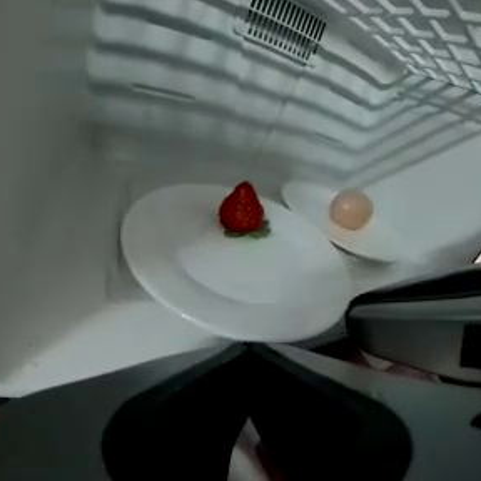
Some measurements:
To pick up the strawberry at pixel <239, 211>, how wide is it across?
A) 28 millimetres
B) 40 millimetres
A
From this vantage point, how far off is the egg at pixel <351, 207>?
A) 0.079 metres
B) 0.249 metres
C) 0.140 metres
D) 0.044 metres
B
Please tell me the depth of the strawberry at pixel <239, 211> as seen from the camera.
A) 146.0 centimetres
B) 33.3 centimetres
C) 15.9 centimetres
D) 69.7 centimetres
C
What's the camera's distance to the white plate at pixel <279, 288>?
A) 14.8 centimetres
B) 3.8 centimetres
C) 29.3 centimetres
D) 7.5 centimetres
A
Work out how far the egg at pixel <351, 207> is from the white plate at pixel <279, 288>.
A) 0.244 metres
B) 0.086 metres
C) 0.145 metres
C
